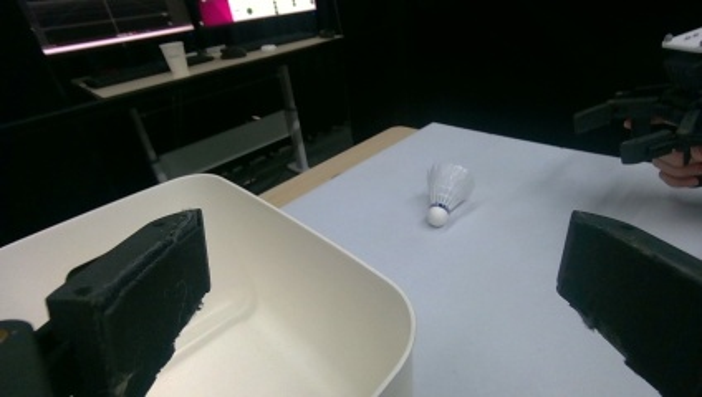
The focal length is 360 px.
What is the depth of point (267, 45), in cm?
165.5
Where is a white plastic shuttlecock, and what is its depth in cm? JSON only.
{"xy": [449, 177], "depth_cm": 46.5}
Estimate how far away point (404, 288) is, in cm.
37.5
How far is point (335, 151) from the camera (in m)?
2.359
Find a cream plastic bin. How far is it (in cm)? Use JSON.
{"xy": [300, 328], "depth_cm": 31.0}
